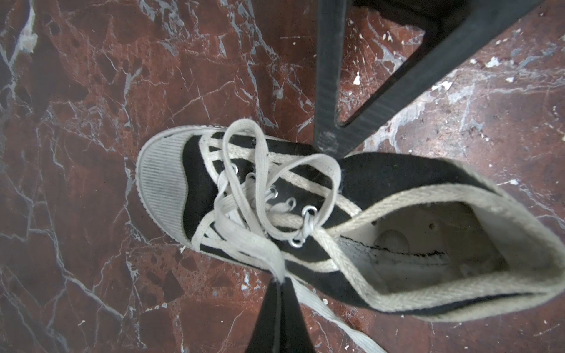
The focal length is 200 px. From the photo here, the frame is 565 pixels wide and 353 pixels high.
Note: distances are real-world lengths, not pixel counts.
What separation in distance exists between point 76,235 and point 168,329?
134mm

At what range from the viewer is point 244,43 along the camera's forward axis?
0.16 m

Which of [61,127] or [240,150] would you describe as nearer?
[240,150]

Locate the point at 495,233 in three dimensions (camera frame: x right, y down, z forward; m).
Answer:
(0.100, 0.025, 0.092)

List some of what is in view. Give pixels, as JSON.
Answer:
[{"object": "laces", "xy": [265, 196]}]

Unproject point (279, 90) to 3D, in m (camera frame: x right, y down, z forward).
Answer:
(-0.002, -0.064, 0.159)

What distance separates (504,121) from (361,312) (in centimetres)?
17.0

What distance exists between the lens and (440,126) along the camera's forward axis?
143 millimetres

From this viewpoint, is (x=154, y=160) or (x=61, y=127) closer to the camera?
(x=154, y=160)

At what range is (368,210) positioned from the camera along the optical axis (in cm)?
9.5

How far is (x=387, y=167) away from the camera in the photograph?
3.79 inches

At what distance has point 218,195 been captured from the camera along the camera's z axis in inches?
4.88

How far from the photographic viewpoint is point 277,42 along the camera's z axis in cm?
15.6

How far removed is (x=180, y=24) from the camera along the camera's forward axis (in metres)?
0.17

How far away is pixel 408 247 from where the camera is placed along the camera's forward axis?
0.443 feet

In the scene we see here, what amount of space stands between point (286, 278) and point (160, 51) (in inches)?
7.80

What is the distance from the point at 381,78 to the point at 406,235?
106 millimetres
